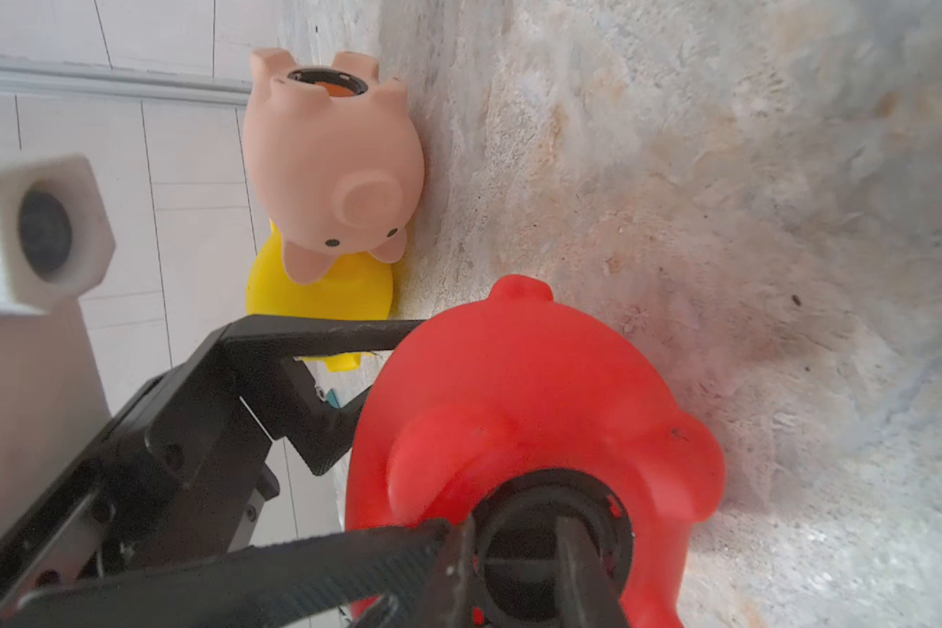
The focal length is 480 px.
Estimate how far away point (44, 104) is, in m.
0.654
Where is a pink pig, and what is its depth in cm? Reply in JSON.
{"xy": [331, 140], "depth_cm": 25.4}
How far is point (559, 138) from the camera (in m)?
0.207
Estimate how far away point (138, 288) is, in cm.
66.3
